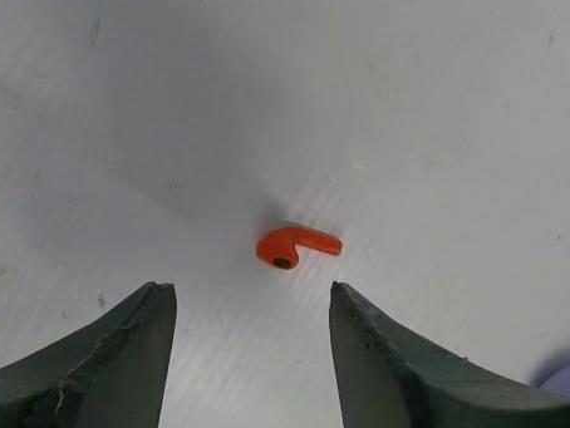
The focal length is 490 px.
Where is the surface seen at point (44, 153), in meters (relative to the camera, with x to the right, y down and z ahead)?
(-0.078, -0.020, 0.155)

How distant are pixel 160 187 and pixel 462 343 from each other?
138mm

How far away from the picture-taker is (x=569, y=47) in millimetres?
188

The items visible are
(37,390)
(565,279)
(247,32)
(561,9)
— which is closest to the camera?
(37,390)

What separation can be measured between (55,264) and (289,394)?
0.336ft

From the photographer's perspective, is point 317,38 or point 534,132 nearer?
point 317,38

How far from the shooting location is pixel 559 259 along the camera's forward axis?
0.208m

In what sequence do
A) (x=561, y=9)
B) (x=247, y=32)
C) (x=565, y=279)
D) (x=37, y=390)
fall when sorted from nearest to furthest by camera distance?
(x=37, y=390)
(x=247, y=32)
(x=561, y=9)
(x=565, y=279)

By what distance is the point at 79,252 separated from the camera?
0.538 ft

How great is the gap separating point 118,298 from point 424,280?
0.384 feet

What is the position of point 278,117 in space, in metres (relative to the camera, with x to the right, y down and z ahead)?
(-0.003, -0.033, 0.169)

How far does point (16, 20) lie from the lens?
14.5cm

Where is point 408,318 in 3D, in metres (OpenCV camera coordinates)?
(0.049, 0.042, 0.199)

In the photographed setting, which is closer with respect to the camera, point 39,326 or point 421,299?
point 39,326

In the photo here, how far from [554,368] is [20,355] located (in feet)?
0.722

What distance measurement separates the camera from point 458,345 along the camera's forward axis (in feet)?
0.679

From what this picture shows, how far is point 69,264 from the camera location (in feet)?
0.538

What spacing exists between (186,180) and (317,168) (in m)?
0.046

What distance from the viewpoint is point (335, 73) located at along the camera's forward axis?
0.171 metres

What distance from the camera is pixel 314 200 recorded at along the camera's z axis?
0.587ft

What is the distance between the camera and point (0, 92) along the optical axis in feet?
0.485

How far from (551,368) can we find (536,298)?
3.6 cm

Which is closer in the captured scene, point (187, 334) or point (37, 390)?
point (37, 390)
